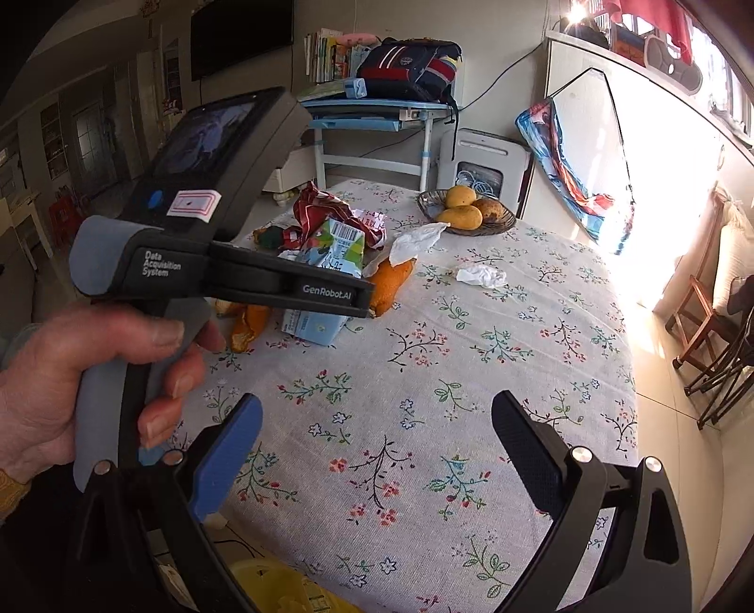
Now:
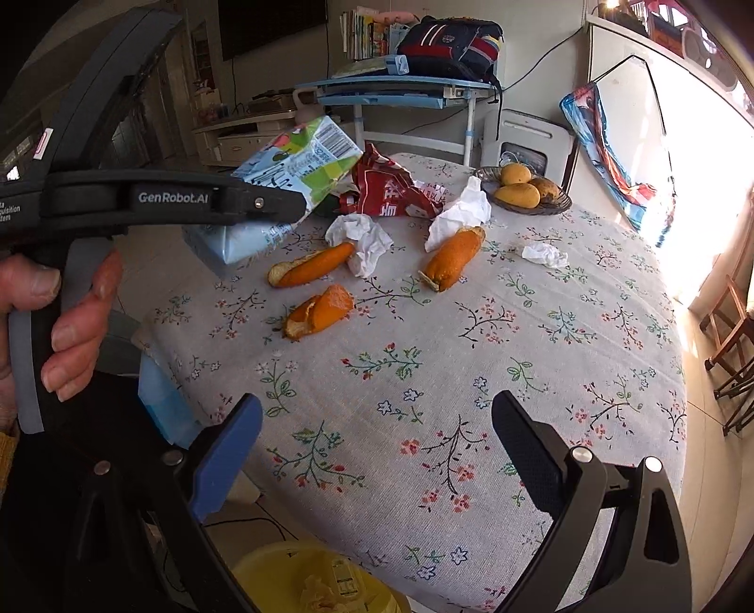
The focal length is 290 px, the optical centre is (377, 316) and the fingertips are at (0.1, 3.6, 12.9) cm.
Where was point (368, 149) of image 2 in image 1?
[309, 185]
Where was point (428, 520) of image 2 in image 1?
[356, 532]
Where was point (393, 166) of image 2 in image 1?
[332, 200]
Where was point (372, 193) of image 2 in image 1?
[313, 227]
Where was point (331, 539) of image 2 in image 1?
[274, 549]
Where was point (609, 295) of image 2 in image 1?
[550, 310]
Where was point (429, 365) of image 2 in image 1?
[357, 389]
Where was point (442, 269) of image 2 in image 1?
[377, 296]
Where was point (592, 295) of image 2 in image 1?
[530, 312]
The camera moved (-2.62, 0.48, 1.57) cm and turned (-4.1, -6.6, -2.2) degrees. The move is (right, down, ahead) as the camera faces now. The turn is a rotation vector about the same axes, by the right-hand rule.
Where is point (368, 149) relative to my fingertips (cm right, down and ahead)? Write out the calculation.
In image 1: (309, 185)
Lens distortion: too large to triangulate
Depth ≈ 21.0 cm
Right of the camera ≈ -0.7 cm
Down from the camera ≈ -13.8 cm
Offset = (right, down, depth) − fingertips = (-0.7, -13.8, 21.0) − (0.1, 3.6, 12.9) = (-0.8, -17.4, 8.1) cm
Would closing now pinch that exact spot? no
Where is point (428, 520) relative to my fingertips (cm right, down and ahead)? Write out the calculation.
In image 1: (356, 532)
Lens distortion: too large to triangulate
Depth ≈ 11.9 cm
Right of the camera ≈ 2.6 cm
Down from the camera ≈ 10.3 cm
Offset = (right, down, depth) − fingertips = (2.6, 10.3, 11.9) − (0.1, 3.6, 12.9) = (2.5, 6.7, -1.0) cm
Would closing now pinch that exact spot? no
